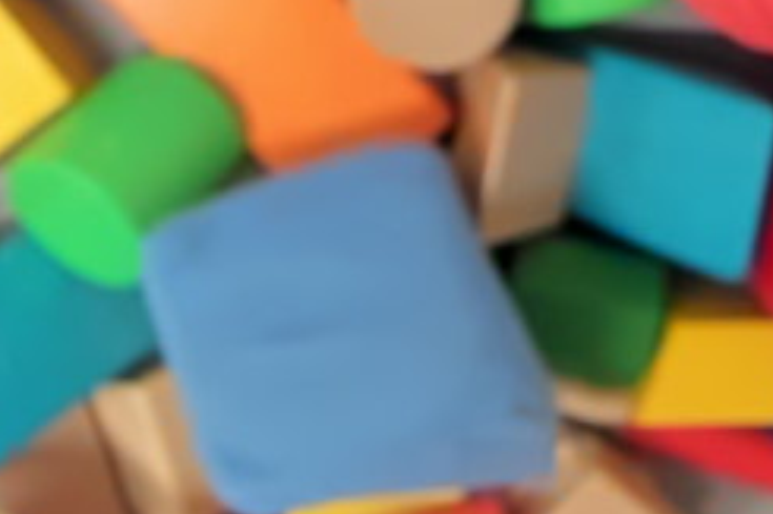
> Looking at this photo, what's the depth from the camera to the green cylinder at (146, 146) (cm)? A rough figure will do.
39 cm.
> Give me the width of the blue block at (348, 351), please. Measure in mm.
75 mm.
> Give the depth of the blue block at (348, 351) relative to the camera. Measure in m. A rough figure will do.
0.35 m.
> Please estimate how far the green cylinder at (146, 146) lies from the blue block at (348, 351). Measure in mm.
77 mm.
